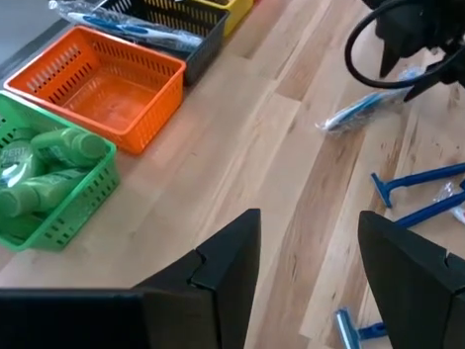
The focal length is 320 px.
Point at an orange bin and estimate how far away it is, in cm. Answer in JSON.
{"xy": [98, 80], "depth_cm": 40.4}
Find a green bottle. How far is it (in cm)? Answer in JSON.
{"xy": [72, 146], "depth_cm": 27.5}
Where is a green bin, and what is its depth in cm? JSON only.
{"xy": [4, 115], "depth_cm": 32.6}
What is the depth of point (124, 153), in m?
0.356
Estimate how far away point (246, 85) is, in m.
0.419
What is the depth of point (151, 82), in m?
0.396
